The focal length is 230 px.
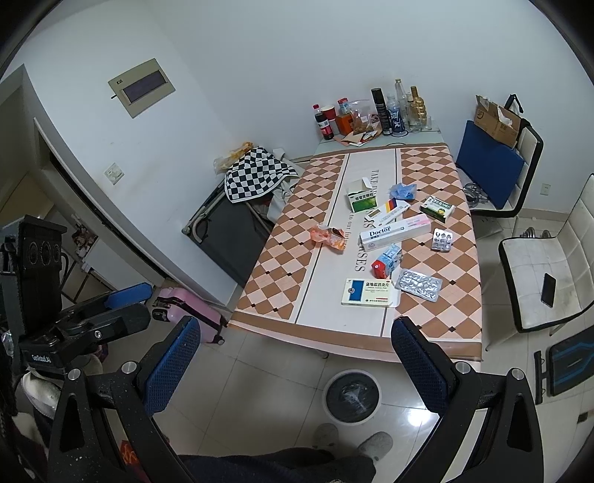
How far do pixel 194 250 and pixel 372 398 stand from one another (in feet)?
4.49

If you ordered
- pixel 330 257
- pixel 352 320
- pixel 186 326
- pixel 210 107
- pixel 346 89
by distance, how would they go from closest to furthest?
pixel 186 326, pixel 352 320, pixel 330 257, pixel 346 89, pixel 210 107

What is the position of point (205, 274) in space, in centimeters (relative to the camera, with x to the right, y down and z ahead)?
(-62.4, 14.6, 148.3)

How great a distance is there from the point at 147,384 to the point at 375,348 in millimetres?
526

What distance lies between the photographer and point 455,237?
559mm

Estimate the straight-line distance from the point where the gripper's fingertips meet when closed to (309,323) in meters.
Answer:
0.50

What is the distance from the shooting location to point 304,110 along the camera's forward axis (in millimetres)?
1250

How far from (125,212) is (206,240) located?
54.9cm

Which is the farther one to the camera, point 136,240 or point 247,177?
point 247,177

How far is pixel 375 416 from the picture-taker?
0.88m

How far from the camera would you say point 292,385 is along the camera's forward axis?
1129 mm

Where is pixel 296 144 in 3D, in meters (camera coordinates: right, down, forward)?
(0.007, -0.775, 1.492)

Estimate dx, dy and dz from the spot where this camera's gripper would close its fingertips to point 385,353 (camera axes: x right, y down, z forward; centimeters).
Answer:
(21.3, 20.0, 34.3)

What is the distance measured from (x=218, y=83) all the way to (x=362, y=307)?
63.55 inches

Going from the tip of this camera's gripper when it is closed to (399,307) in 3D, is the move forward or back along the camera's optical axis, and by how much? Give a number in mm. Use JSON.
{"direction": "forward", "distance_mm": 394}

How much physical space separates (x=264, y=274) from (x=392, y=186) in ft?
1.92

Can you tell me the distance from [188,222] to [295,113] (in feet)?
3.25

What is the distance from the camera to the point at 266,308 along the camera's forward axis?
692mm

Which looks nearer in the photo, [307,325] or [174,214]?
[307,325]

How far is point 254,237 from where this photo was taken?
1567 mm

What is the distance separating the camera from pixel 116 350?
2005 millimetres

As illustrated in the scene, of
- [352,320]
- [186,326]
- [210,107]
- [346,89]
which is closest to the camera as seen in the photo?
[186,326]

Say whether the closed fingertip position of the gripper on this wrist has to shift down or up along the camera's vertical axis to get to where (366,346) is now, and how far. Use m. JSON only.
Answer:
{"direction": "down", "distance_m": 0.190}

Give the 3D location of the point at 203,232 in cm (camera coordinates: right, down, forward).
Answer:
(-57.4, -13.0, 133.9)

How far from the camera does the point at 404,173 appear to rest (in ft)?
2.68

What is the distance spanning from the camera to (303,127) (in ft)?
4.45

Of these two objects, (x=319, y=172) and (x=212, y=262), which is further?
(x=212, y=262)
